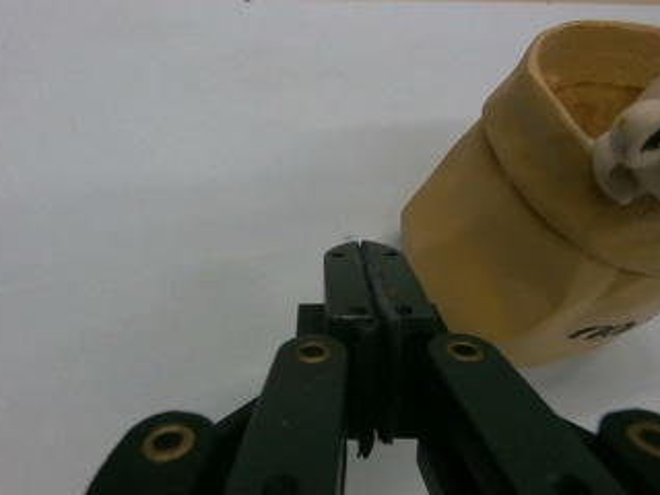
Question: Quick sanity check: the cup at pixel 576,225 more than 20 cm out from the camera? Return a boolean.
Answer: False

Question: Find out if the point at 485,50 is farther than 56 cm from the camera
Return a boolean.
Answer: False

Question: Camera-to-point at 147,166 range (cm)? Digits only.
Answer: 16.5

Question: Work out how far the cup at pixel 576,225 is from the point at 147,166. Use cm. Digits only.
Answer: 14.2

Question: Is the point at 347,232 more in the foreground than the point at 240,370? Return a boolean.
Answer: False

